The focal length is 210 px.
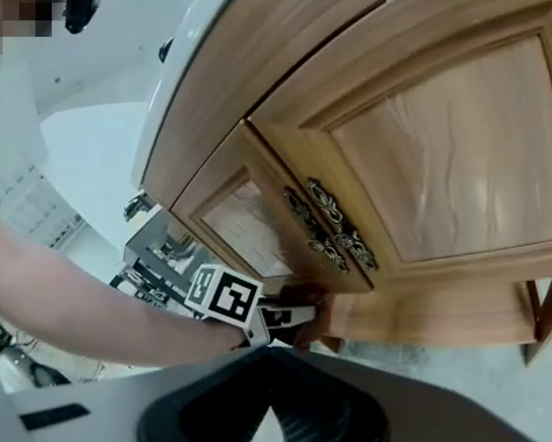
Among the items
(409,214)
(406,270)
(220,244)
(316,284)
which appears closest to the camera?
(409,214)

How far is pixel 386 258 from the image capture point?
0.216 meters

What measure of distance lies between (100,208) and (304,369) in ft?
12.270

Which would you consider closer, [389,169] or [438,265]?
[389,169]

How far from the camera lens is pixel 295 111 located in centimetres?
15.9

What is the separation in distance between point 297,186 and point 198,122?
12.5 centimetres

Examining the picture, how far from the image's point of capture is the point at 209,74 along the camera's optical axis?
6.40 inches

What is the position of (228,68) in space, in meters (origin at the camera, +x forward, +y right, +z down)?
(0.153, -0.039, -0.128)

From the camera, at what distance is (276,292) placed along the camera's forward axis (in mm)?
421

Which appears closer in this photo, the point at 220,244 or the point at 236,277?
the point at 236,277

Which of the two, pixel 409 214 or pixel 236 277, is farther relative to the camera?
pixel 236 277

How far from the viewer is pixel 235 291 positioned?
0.236 metres

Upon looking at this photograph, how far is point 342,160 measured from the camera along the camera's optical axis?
170 mm

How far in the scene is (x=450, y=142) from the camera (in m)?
0.119

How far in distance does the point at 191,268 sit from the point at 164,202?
2.840 ft

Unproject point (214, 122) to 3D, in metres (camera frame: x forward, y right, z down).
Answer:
(0.197, -0.061, -0.100)

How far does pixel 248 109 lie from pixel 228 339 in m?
0.256

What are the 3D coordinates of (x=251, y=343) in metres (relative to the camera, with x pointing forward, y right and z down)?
(0.238, -0.032, 0.158)

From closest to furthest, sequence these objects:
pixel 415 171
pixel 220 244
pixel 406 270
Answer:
pixel 415 171
pixel 406 270
pixel 220 244

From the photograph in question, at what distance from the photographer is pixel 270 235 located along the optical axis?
0.955 feet

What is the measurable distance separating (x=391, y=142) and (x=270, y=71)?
10.6cm

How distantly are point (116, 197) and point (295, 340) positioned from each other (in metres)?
3.689

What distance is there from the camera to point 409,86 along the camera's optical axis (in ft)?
0.367
